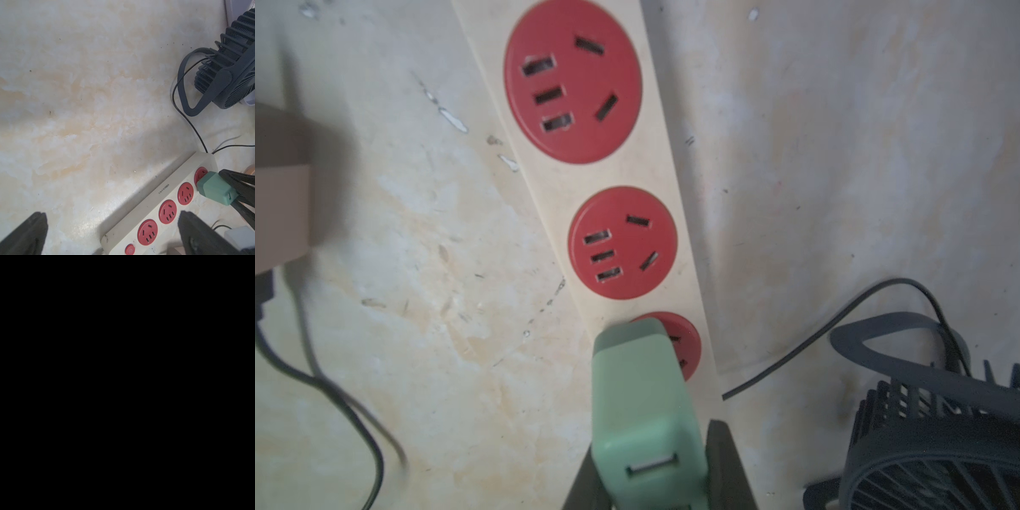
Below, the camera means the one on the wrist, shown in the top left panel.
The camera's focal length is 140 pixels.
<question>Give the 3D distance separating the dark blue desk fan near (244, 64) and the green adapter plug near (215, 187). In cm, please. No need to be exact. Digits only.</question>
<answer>17</answer>
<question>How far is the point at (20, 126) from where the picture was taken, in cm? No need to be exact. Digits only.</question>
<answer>16</answer>
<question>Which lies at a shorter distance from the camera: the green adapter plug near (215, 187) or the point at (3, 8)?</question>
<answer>point at (3, 8)</answer>
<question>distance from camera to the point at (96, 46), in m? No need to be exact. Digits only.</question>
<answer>0.22</answer>
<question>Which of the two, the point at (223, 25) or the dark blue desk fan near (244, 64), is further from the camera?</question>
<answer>point at (223, 25)</answer>
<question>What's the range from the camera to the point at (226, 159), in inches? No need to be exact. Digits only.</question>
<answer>14</answer>
